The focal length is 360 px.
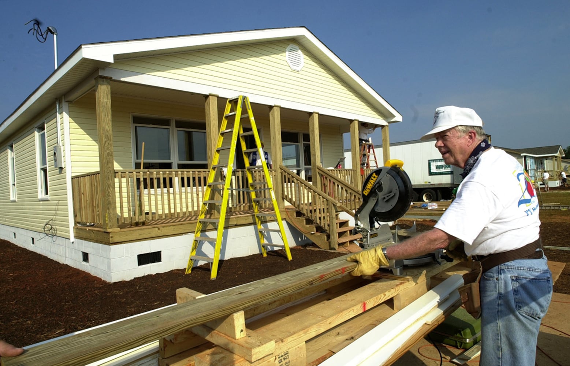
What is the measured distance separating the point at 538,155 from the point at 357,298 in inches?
1974

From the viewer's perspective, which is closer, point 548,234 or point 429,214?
point 548,234

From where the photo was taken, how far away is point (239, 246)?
7961 mm

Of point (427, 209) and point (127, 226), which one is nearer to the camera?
point (127, 226)

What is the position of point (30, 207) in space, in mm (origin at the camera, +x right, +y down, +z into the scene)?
(-7291, 709, 10234)

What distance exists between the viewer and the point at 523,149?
164 feet

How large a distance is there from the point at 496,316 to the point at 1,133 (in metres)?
14.1

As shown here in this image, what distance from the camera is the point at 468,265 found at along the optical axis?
13.9ft

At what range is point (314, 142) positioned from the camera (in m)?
10.2

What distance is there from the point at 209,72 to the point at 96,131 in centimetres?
285

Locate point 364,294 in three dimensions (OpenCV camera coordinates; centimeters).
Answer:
(61, 87, 277)

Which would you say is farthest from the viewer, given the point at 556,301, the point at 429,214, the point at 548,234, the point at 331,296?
the point at 429,214

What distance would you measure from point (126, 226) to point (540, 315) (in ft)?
20.3

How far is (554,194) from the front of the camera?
2480 cm

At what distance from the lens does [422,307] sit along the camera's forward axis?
112 inches

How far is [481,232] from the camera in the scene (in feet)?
6.99

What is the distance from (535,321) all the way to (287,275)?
154 centimetres

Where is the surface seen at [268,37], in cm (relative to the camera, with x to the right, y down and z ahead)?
(-42, -371, 912)

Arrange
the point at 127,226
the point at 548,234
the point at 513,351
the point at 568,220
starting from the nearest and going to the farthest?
the point at 513,351
the point at 127,226
the point at 548,234
the point at 568,220

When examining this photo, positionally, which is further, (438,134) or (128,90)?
(128,90)

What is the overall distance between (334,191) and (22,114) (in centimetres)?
853

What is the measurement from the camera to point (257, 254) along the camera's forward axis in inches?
321

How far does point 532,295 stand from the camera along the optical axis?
2025 millimetres
